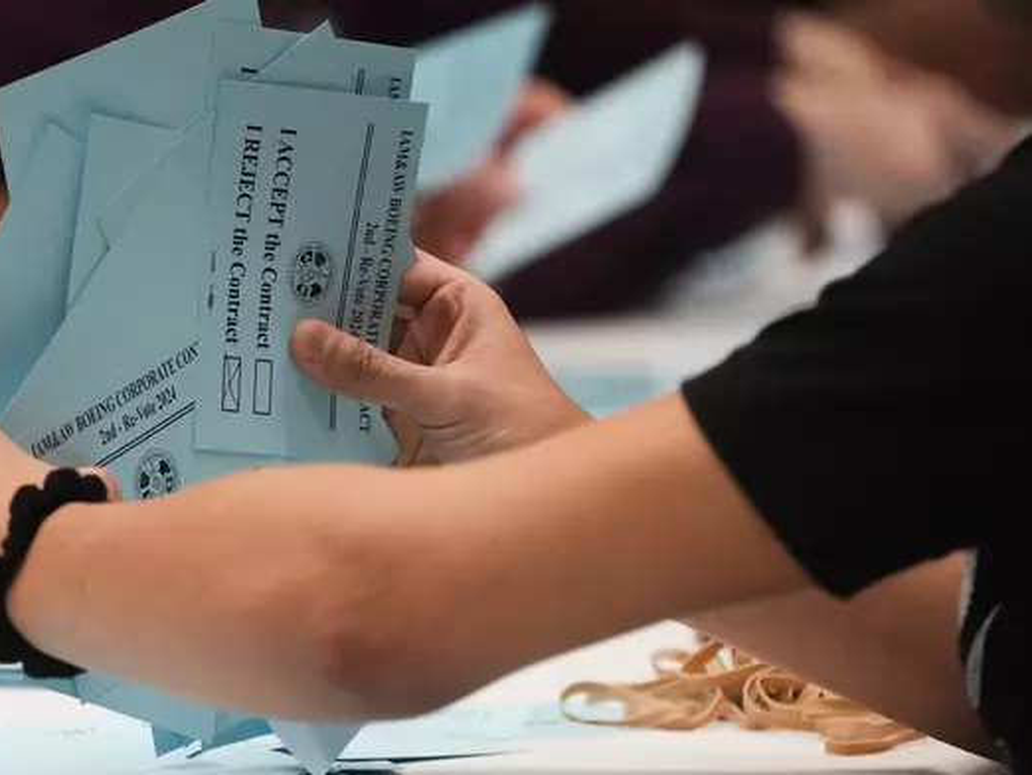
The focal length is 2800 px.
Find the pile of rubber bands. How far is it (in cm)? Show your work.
Position in the image: (734, 702)
Opposite edges: (568, 687), (920, 734)
Apparent size = √((920 − 568)² + (734 − 687)²) = 355 px
Physical size ≈ 15.3 cm
Distance from the camera = focal length × physical size ÷ apparent size = 2800 × 15.3 ÷ 355 = 120.7 cm
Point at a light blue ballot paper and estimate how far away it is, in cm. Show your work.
Position in the image: (299, 259)
Opposite edges: (259, 453), (335, 93)
Apparent size = √((335 − 259)² + (453 − 93)²) = 368 px
Physical size ≈ 13.8 cm
Distance from the camera = focal length × physical size ÷ apparent size = 2800 × 13.8 ÷ 368 = 105.0 cm
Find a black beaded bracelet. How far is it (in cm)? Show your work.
Position in the image: (10, 566)
Opposite edges: (0, 663), (54, 471)
Apparent size = √((54 − 0)² + (663 − 471)²) = 199 px
Physical size ≈ 7.0 cm
Distance from the camera = focal length × physical size ÷ apparent size = 2800 × 7.0 ÷ 199 = 98.5 cm
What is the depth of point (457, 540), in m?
0.916
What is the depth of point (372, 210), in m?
1.057
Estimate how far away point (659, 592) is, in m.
0.906
